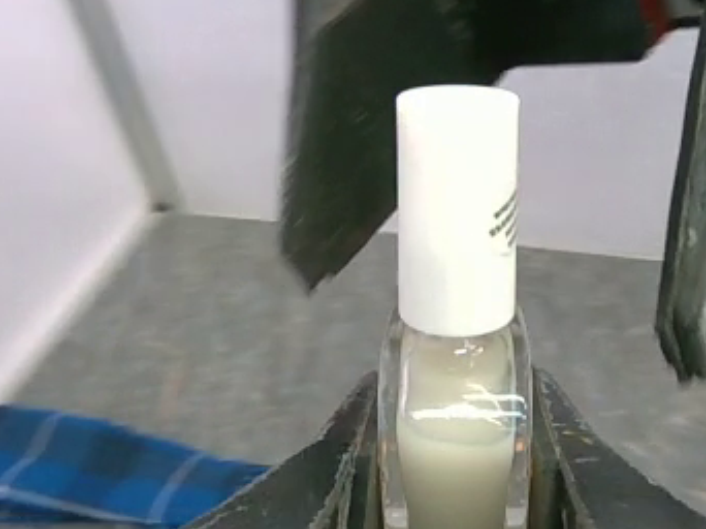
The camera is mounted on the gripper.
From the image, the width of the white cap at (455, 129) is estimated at 1.5 centimetres.
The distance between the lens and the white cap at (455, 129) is 10.0 centimetres.
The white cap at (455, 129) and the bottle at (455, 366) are 3.1 centimetres apart.
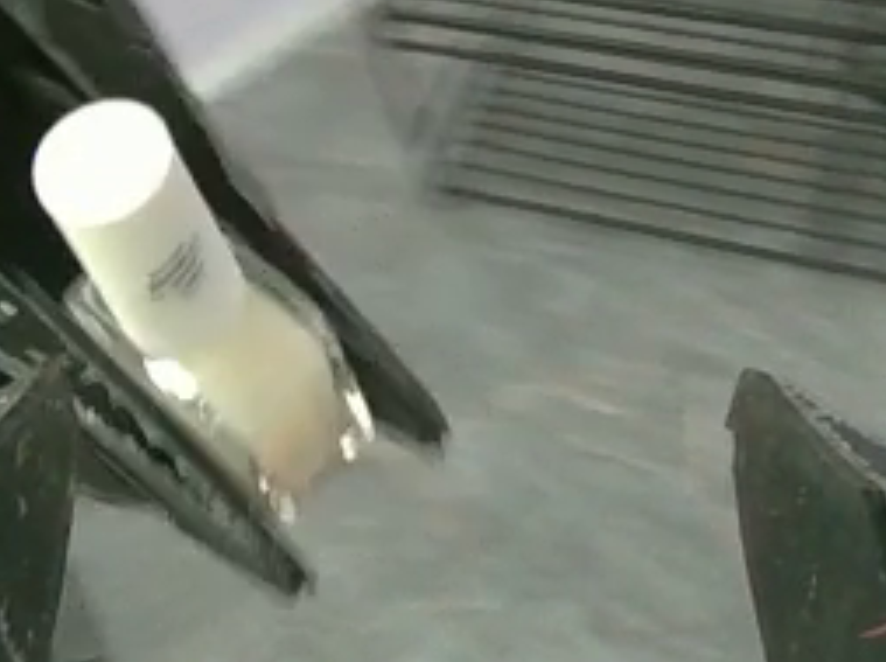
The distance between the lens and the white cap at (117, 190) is 14.4 centimetres.
